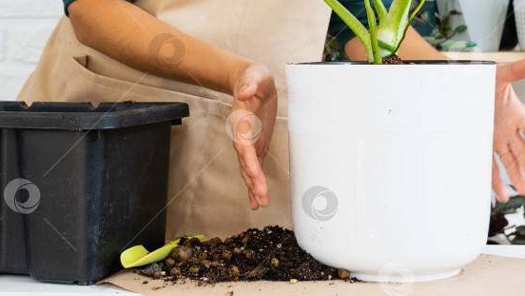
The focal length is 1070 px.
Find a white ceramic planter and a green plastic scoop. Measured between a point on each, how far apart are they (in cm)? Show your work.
White ceramic planter: at (392, 165), depth ≈ 116.9 cm
Green plastic scoop: at (150, 257), depth ≈ 126.5 cm
Offset in the image plane ≈ 30.0 cm
Depth offset = 126.5 - 116.9 = 9.6 cm
Distance = √(offset in the image plane² + depth offset²) = √(30.0² + 9.6²) = 31.5 cm
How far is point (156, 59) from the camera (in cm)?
153.2
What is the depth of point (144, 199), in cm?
132.0
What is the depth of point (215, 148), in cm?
164.0
